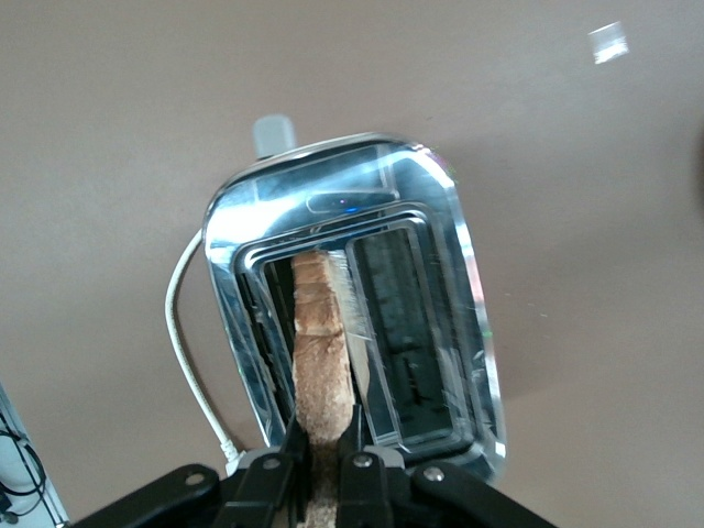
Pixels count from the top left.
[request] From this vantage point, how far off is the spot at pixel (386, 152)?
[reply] 22.8 centimeters
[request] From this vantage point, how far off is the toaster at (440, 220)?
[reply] 23.7 centimeters
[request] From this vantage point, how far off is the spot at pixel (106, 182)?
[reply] 40.8 centimeters
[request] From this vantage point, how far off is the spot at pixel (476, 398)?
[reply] 26.2 centimeters
